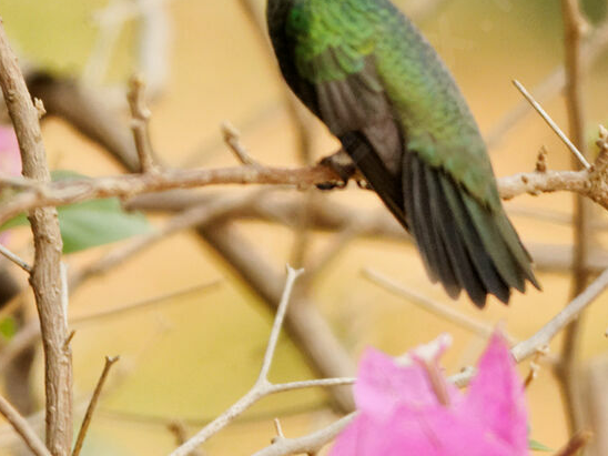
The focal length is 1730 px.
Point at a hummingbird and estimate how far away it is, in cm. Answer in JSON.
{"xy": [378, 87], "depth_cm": 27.5}
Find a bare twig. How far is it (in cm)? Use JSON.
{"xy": [566, 9], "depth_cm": 29.0}
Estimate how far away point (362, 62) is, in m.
0.275
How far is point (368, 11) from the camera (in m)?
0.283
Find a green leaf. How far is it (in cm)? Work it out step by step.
Pixel: (91, 221)
Opposite edges: (4, 223), (149, 226)
Apparent size = sqrt((149 - 4)**2 + (226 - 223)**2) = 145 px
Actual size ~ 2.1 cm
Depth = focal length * actual size / apparent size = 1730 * 2.1 / 145 = 25.1 cm
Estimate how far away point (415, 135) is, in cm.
27.3
